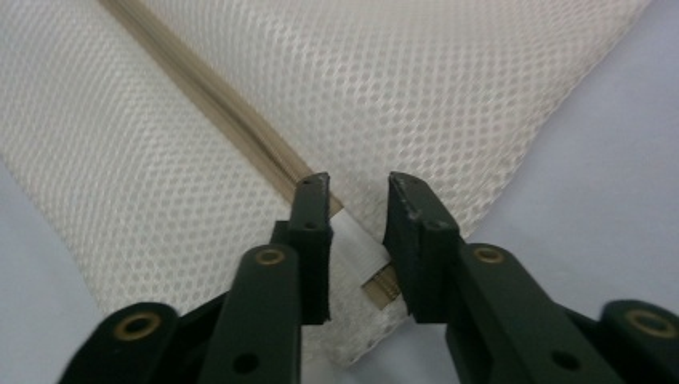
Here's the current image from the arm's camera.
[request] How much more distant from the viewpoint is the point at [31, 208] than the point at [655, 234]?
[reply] Roughly 4.0 cm.
